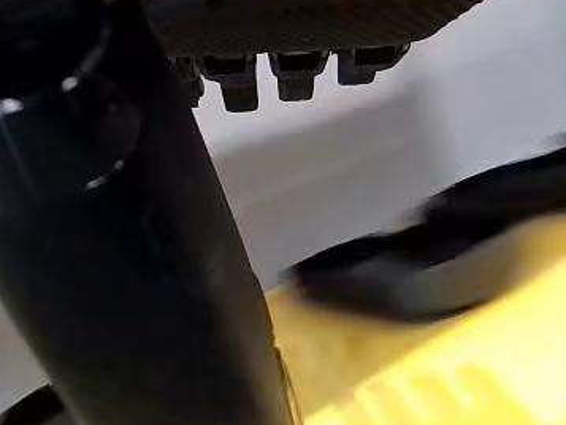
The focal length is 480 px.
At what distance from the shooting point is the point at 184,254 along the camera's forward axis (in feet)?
0.196

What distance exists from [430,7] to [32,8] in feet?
0.152

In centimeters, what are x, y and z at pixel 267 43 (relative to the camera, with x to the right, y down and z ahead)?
(-0.2, -2.4, 6.8)

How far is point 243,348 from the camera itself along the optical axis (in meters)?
0.070

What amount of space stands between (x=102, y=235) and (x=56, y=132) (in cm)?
1.2

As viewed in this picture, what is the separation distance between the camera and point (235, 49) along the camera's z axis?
0.228 feet

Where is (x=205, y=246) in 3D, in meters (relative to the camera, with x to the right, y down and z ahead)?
(-0.011, 0.004, 0.063)

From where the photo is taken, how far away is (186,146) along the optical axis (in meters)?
0.062

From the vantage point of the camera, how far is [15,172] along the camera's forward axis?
0.050 meters

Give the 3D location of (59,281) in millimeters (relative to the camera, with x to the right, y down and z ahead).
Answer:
(-26, 8, 54)

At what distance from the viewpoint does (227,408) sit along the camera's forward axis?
70 millimetres

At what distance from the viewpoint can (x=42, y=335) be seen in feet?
0.194

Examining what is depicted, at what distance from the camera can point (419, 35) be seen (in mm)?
68

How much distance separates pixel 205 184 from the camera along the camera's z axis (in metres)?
0.065

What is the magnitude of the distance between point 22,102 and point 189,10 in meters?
0.023
